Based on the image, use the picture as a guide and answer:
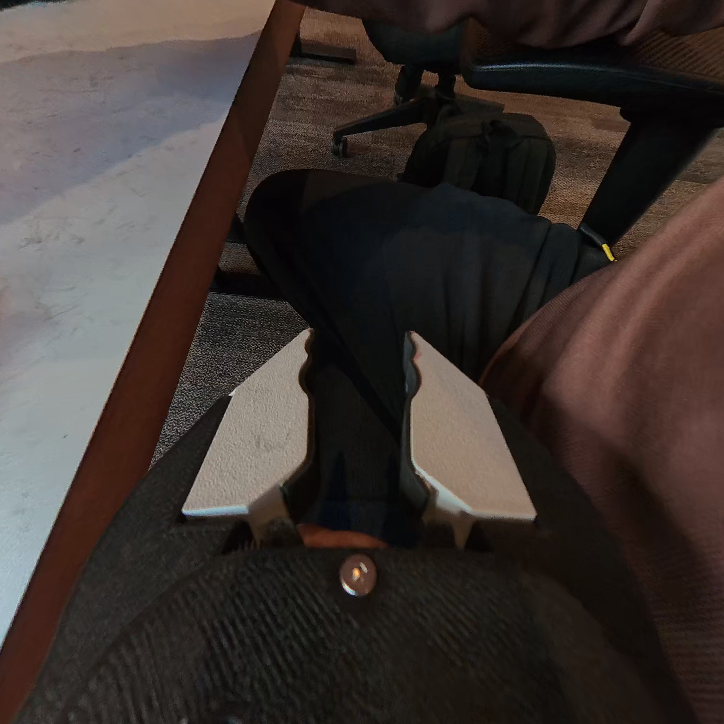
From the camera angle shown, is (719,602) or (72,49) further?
(72,49)

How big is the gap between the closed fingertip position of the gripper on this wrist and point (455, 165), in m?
0.562

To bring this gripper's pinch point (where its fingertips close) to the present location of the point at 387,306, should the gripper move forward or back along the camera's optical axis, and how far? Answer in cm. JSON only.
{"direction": "forward", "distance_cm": 7.0}

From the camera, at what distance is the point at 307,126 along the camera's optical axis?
117.6cm

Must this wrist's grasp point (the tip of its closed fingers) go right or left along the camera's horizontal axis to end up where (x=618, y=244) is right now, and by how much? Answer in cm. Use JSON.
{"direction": "right", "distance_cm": 84.9}

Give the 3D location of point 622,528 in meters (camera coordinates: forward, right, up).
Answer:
(0.089, 0.076, -0.049)

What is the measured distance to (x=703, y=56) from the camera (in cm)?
17.5

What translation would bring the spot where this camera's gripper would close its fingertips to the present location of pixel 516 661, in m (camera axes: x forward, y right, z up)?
(-0.111, 0.021, -0.056)

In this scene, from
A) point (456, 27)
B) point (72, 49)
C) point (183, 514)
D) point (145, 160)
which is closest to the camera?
point (183, 514)

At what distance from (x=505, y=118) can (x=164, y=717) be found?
0.741m

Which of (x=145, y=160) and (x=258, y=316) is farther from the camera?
(x=258, y=316)

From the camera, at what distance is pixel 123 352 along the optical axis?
0.330 feet

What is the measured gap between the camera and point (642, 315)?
0.110 metres

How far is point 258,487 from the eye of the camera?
0.067 metres

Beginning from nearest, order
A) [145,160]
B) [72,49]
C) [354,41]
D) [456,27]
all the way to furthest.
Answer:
[145,160] → [72,49] → [456,27] → [354,41]

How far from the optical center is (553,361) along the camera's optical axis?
0.132m

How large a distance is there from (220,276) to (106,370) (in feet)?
2.891

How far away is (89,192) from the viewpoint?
12.5 centimetres

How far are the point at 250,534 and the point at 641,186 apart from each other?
381mm

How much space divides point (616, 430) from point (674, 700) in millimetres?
77

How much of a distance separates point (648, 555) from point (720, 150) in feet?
6.641

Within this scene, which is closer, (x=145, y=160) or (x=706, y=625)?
(x=706, y=625)

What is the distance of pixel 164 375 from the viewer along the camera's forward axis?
0.120 meters

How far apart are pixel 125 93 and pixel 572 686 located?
25.0 cm

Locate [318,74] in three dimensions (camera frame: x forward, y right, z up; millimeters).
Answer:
(1303, -185, 1232)

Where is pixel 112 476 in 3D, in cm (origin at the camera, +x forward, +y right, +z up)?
(9.9, -8.1, -3.7)

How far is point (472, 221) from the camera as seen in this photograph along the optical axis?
9.60 inches
